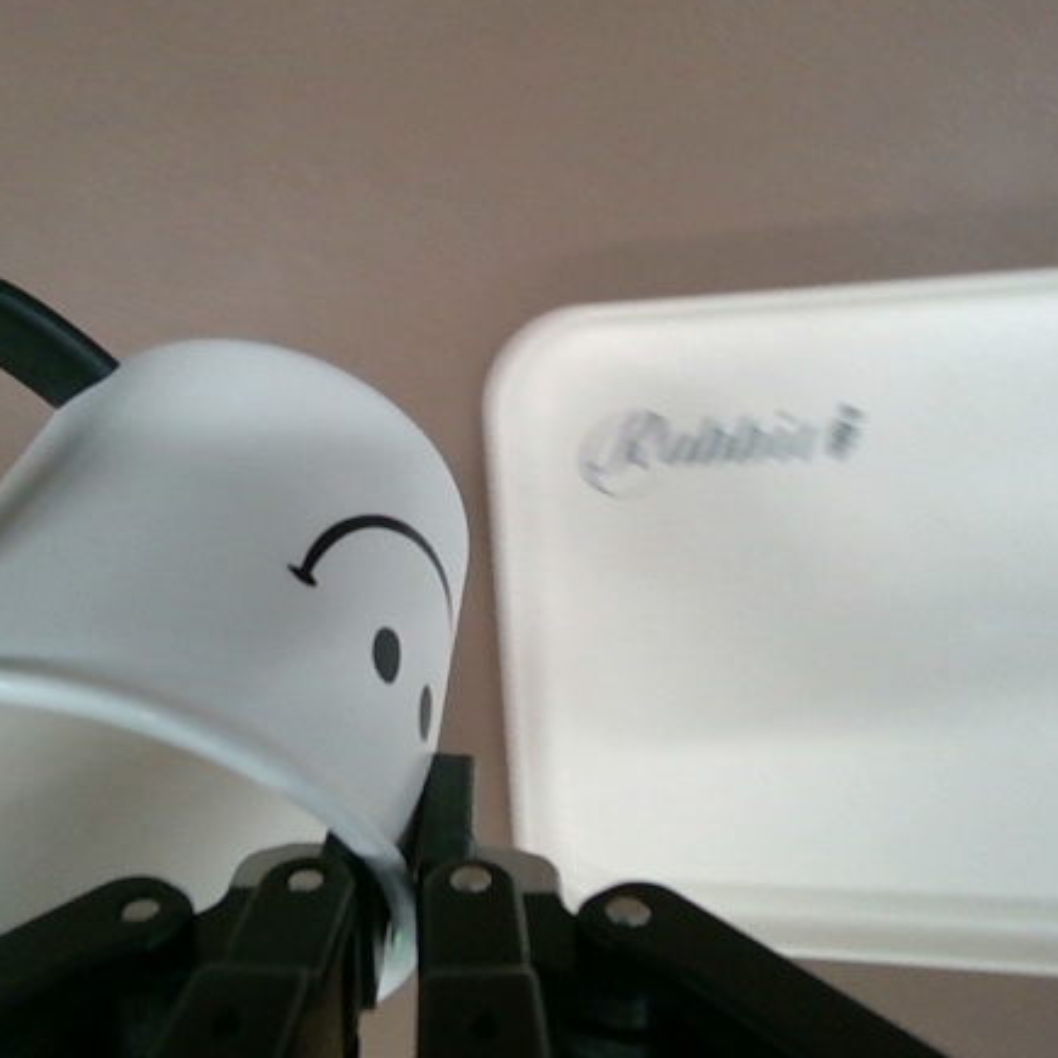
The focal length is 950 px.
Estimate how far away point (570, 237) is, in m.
0.308
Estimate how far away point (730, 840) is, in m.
0.321
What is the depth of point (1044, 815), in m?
0.300
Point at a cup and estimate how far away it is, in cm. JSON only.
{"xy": [166, 667], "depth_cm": 11.1}
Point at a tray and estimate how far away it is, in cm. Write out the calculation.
Pixel: (869, 560)
Endpoints: (863, 285), (863, 959)
Span in pixels = 959 - 285 = 674 px
Real span ~ 22.2 cm
Distance from the camera = focal length * real span / span in pixels = 950 * 22.2 / 674 = 31.3 cm
